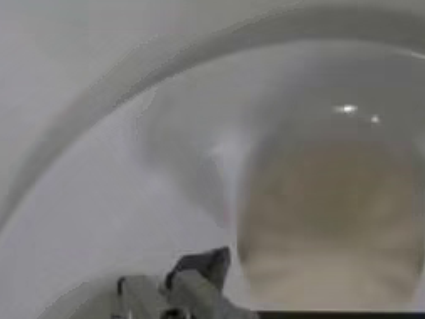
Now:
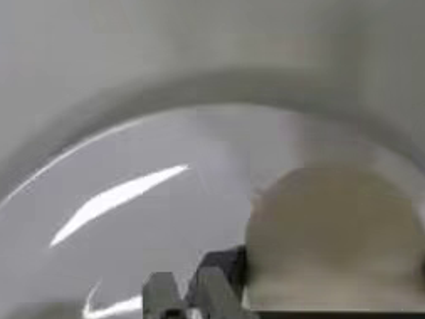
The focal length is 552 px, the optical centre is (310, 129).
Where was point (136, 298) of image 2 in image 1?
hidden
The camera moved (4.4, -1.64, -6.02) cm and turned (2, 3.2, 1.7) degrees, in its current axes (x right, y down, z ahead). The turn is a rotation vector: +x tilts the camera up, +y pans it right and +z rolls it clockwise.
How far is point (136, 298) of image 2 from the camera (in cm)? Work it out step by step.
In image 1: hidden, so can't triangulate
Depth ≈ 29.7 cm
